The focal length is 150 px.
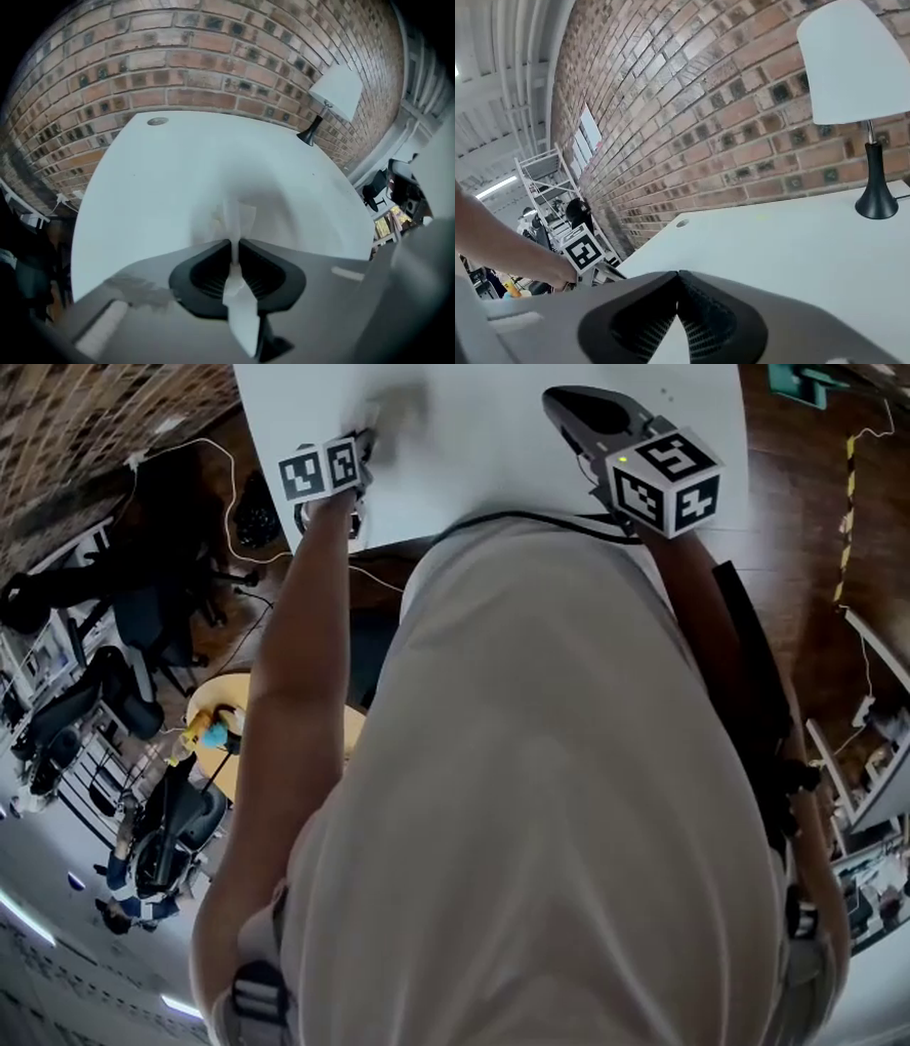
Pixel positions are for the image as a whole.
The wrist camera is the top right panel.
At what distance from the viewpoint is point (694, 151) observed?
0.562 meters

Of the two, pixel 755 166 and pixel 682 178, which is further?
pixel 682 178

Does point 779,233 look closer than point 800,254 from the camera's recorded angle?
No

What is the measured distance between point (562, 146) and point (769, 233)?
240.5 cm

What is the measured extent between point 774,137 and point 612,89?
77.8cm

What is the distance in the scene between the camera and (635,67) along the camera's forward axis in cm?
56.4

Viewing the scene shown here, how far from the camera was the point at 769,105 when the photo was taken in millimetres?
358

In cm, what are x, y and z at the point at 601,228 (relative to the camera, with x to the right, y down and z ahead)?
(-118.6, 68.1, 204.0)

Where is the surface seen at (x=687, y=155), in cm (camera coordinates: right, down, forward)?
(2.2, -10.2, 58.7)

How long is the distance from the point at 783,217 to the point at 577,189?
232.4cm

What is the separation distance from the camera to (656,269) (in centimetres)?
37.8

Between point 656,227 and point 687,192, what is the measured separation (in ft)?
1.354

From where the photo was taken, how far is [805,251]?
0.721ft

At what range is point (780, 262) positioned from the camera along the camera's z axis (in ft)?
0.758

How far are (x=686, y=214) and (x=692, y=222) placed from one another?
0.105 m

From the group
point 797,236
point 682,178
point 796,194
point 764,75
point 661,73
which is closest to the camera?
point 797,236

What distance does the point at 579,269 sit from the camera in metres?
0.225

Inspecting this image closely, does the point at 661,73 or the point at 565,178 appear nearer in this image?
the point at 661,73

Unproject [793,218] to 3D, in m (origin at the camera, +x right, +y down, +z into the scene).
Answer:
(0.270, 0.084, 0.321)

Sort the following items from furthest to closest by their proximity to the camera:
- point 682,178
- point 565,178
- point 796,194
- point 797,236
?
point 565,178 > point 682,178 > point 796,194 > point 797,236

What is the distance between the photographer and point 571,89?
3.294 feet

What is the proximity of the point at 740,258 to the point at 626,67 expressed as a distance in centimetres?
83.1

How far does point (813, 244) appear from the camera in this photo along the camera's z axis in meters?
0.224
